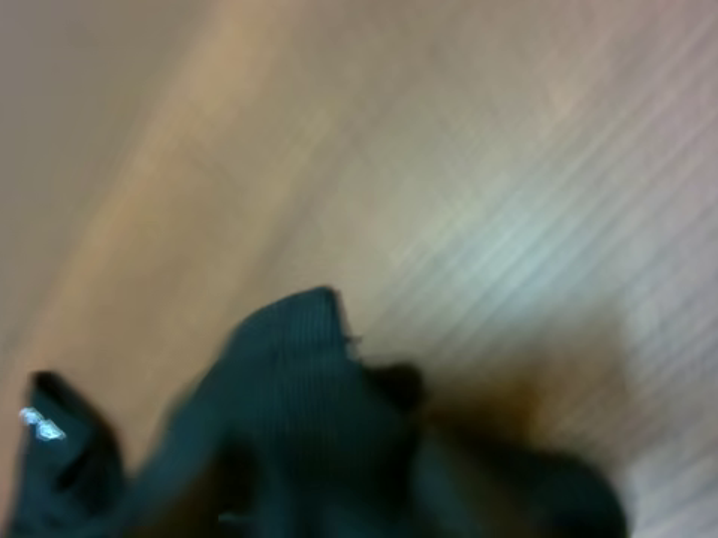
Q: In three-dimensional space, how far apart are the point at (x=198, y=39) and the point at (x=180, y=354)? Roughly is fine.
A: Roughly 23 cm.
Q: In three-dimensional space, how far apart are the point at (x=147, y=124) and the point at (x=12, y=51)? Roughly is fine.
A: Roughly 10 cm.
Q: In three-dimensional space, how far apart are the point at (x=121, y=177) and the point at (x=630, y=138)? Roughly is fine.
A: Roughly 36 cm.
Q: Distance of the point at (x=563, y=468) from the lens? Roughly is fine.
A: Roughly 21 cm.
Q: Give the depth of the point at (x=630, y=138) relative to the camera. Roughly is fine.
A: Roughly 21 cm.
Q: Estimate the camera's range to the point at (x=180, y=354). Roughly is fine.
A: Roughly 34 cm.
